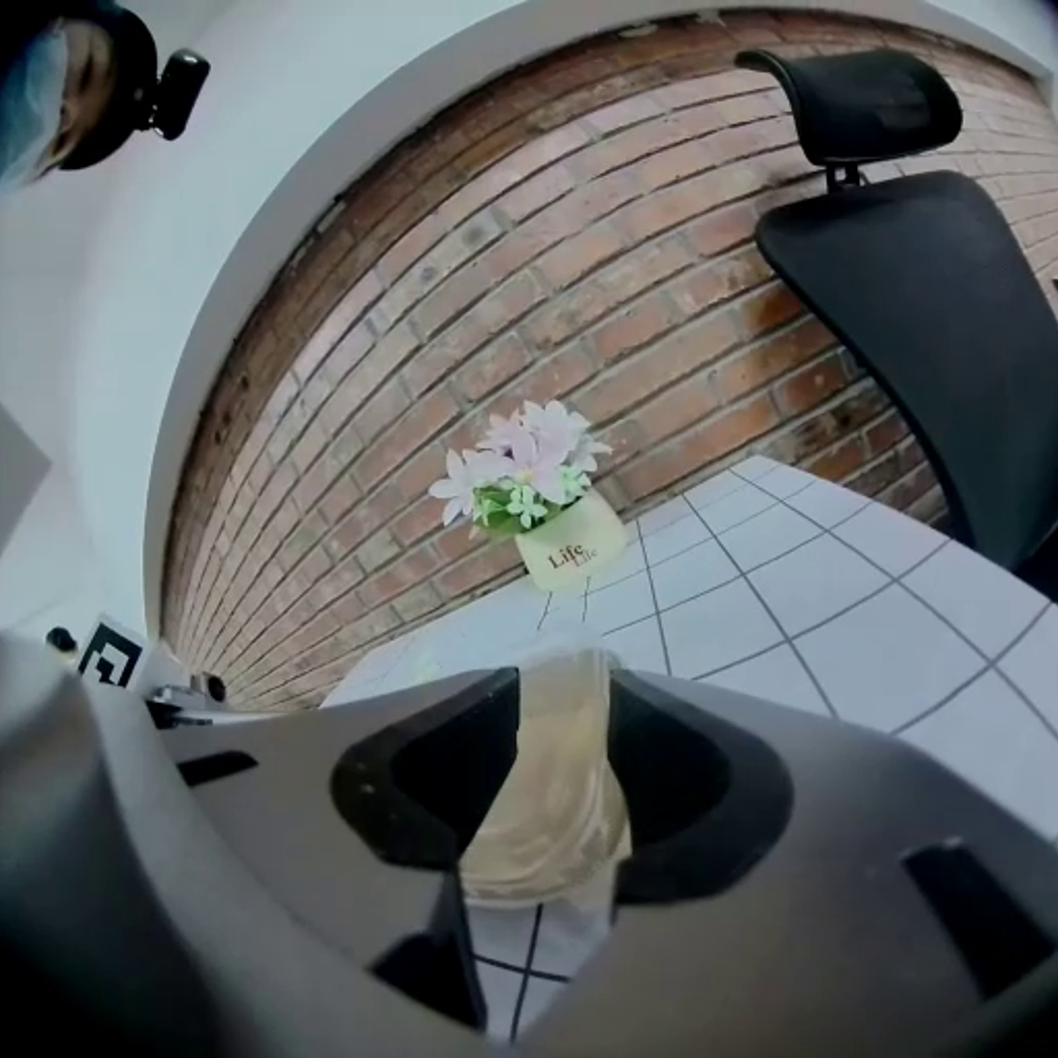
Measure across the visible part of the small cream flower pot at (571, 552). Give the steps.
True span ≈ 11.6 cm
Edge pixels: (529, 571), (619, 519)
Apparent span = √((619 - 529)² + (571 - 519)²) = 104 px
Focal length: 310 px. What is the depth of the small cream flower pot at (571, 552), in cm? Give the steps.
Distance from the camera = focal length · true span / apparent span = 310 · 11.6 / 104 = 34.6 cm
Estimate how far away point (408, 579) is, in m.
0.544
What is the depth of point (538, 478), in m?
0.267
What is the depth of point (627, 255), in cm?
32.2
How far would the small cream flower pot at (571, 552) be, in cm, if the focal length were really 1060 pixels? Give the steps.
Distance from the camera = focal length · true span / apparent span = 1060 · 11.6 / 104 = 118.2 cm
